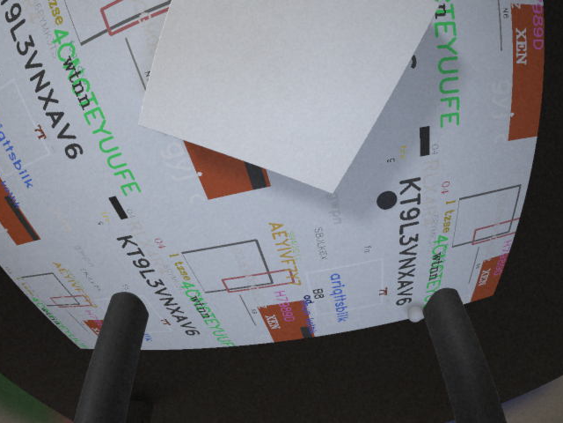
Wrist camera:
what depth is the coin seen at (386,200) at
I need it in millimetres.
approx. 363 millimetres
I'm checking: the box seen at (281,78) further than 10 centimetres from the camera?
yes
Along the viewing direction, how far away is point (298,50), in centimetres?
approx. 21.5 centimetres
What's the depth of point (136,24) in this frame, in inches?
approx. 9.4 inches
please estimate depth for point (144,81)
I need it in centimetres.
approx. 27.4 centimetres
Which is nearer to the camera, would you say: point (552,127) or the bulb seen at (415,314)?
the bulb seen at (415,314)
